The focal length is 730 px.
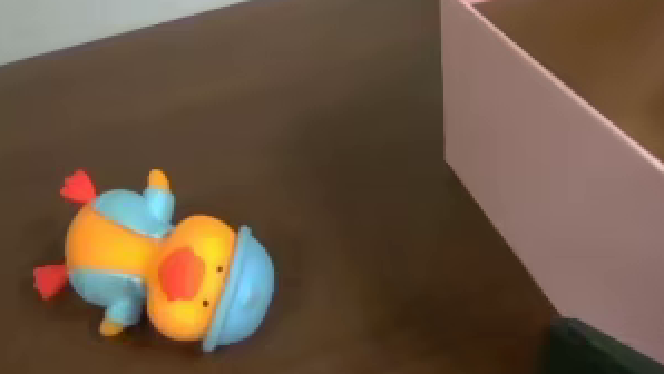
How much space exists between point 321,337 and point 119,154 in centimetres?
19.7

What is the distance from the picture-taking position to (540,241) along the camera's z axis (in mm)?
325

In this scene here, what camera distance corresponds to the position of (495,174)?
1.141ft

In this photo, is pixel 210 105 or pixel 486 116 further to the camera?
pixel 210 105

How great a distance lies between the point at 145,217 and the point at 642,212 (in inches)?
7.45

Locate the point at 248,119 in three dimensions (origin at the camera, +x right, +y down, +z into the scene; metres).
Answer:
(-0.054, -0.044, 0.464)

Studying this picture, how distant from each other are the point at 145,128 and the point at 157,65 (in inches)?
3.50

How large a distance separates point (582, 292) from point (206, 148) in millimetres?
230

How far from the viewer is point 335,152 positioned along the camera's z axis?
42.6cm

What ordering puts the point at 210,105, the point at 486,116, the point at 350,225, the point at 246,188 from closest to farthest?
the point at 486,116 → the point at 350,225 → the point at 246,188 → the point at 210,105

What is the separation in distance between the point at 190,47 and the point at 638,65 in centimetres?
31.0

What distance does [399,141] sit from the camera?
1.406 ft

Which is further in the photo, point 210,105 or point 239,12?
point 239,12

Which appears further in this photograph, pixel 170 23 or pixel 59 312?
pixel 170 23

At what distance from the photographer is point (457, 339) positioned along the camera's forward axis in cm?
31.5

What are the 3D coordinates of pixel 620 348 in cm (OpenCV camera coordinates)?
(3.2, 1.8, 9.1)

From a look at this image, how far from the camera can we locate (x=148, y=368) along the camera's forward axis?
311 mm

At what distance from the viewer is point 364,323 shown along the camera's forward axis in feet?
1.063

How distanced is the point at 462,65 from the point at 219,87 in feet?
0.669

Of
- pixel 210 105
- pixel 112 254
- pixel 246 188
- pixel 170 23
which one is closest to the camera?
pixel 112 254

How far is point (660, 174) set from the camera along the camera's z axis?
0.229m

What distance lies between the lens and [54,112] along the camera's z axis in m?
0.493

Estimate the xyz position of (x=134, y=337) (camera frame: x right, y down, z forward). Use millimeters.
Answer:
(-89, 68, 325)
